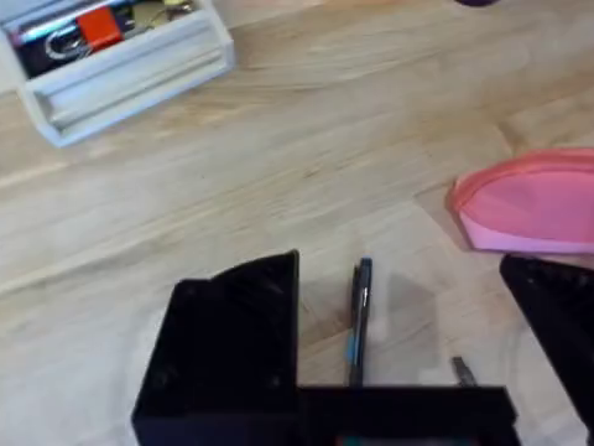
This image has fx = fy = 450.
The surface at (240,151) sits 433 millimetres from the camera.
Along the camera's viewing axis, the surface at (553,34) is 491 millimetres out.
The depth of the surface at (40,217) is 405 millimetres.
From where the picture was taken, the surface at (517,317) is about 414 millimetres away.
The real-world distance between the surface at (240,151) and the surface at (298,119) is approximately 66 millimetres.
